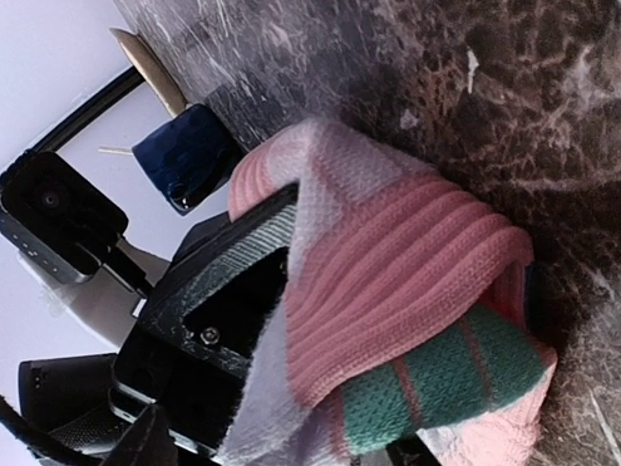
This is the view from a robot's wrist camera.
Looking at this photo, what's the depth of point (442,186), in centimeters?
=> Roughly 8.1 centimeters
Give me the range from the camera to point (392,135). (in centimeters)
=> Roughly 10.2 centimeters
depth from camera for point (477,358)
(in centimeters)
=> Roughly 7.0 centimeters
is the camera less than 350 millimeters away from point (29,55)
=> Nope
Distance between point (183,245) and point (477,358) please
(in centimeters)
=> Roughly 11.6 centimeters
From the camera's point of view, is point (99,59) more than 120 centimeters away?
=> Nope
